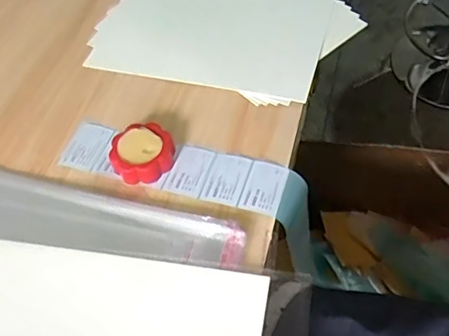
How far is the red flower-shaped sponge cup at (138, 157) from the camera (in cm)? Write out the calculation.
Edges: (108, 153), (175, 153)
Physical span ≈ 7.1 cm
Apparent span = 175 - 108 = 67 px
Focal length ≈ 510 px
Depth = focal length · physical span / apparent span = 510 · 7.1 / 67 = 54.0 cm
